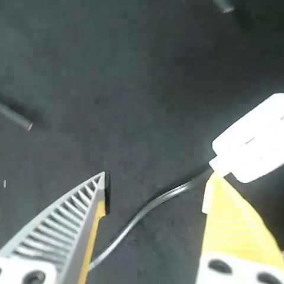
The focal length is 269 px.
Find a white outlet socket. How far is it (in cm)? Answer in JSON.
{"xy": [267, 145], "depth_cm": 16.4}
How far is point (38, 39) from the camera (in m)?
0.191
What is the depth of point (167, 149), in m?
0.183
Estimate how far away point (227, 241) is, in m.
0.086
